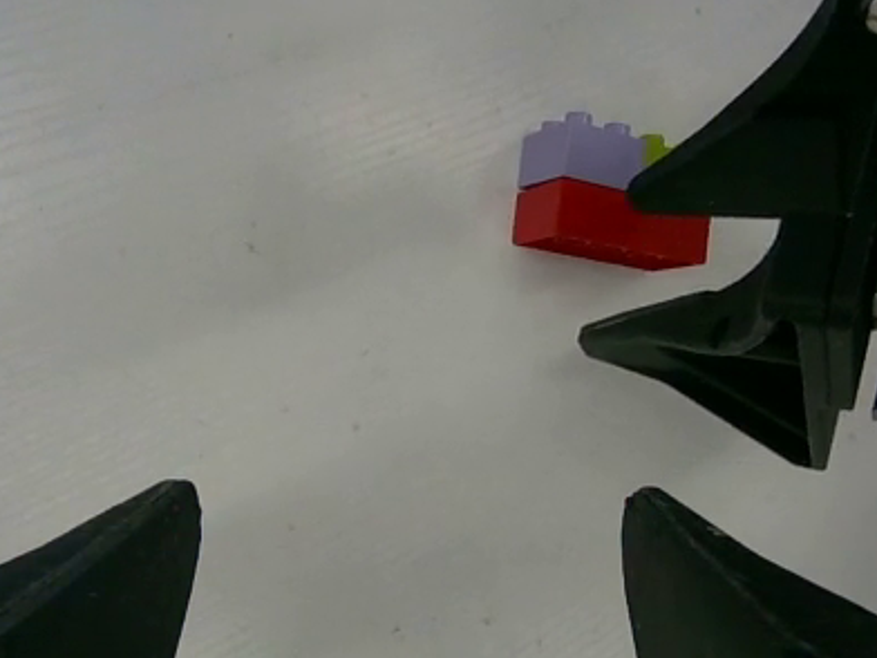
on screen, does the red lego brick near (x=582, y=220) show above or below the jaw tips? Above.
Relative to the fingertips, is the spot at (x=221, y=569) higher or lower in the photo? Lower.
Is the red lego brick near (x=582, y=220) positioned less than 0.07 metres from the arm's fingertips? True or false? False.
